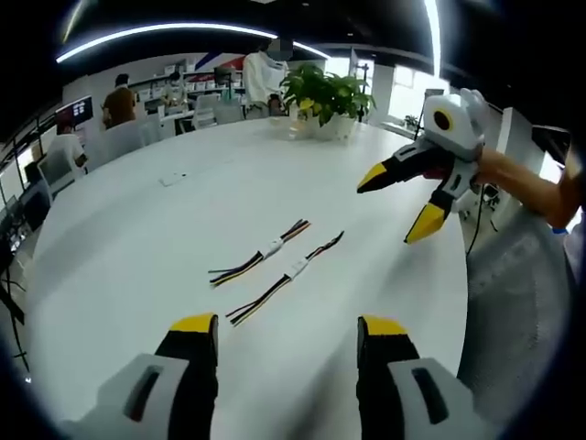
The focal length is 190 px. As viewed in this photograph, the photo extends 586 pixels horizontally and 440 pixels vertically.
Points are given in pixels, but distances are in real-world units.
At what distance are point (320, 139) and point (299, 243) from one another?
594 mm

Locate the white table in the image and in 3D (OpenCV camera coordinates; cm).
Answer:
(137, 229), at (-24.9, 0.2, 24.1)

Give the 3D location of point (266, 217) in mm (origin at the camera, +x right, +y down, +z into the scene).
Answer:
(-36, -16, 286)

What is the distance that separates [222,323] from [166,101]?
485.6 centimetres

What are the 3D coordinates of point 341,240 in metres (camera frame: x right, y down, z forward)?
(0.069, 0.017, 0.258)

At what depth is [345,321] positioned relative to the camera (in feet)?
0.546

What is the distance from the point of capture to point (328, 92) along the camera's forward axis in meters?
0.567

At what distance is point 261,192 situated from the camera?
13.62 inches

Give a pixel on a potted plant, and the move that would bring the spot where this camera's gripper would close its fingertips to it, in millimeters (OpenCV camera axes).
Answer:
[324, 96], offset (125, -529, 453)

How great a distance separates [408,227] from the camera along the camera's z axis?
11.60 inches

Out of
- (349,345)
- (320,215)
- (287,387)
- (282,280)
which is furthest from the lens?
(320,215)

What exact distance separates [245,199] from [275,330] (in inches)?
9.02

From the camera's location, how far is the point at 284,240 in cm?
24.5

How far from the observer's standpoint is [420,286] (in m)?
0.198

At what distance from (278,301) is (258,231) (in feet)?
0.360

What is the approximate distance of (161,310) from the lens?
0.503 ft

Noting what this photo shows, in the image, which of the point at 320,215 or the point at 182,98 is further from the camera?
the point at 182,98

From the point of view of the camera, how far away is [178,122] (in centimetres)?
220.5

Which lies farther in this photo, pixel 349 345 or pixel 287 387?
pixel 349 345
